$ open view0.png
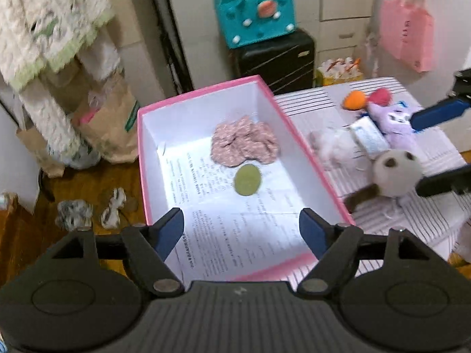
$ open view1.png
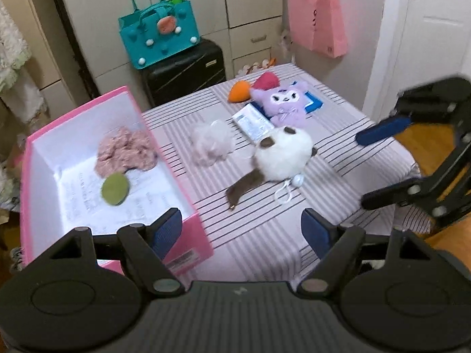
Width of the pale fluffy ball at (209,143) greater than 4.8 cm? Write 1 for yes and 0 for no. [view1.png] 1
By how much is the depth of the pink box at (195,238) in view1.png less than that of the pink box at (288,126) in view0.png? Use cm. 9.5 cm
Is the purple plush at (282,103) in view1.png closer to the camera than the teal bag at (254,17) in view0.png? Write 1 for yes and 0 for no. 1
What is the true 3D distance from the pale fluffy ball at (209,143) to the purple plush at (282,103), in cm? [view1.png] 14.2 cm
